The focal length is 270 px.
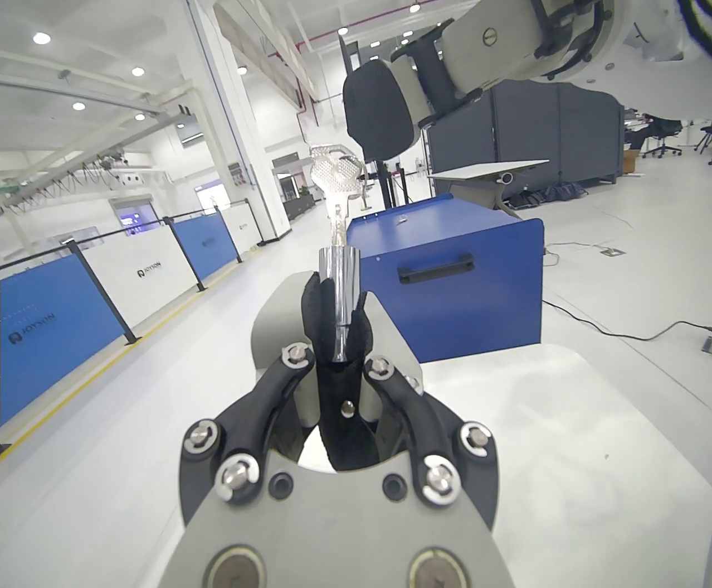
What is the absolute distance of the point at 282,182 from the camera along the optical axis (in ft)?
24.417

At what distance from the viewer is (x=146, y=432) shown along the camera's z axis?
139.5 centimetres

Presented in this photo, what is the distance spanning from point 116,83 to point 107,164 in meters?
1.776

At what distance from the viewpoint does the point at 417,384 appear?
87mm

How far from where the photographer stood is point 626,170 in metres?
3.998

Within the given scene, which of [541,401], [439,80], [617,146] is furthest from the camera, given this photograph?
[617,146]

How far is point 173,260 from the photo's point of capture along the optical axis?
3.570 m

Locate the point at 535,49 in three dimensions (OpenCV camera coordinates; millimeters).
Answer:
(89, -121, 127)

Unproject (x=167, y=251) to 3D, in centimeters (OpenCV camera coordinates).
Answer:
(-259.9, -59.3, 350.0)

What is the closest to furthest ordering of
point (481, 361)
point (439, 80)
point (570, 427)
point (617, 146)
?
point (439, 80), point (570, 427), point (481, 361), point (617, 146)

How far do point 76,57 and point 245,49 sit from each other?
3.068 metres

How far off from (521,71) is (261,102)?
8.704 meters

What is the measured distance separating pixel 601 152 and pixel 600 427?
197.42 inches

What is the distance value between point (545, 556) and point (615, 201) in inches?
166.92

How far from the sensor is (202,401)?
60.47 inches

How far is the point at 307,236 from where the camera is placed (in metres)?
5.900

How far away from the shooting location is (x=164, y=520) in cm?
91.3

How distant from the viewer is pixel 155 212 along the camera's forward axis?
5528mm

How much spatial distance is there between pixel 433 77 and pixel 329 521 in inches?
8.38

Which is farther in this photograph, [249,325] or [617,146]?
[617,146]

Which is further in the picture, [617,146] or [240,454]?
[617,146]

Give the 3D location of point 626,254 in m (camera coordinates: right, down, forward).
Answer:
(1.991, -0.290, 1.941)

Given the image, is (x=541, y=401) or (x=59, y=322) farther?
(x=59, y=322)
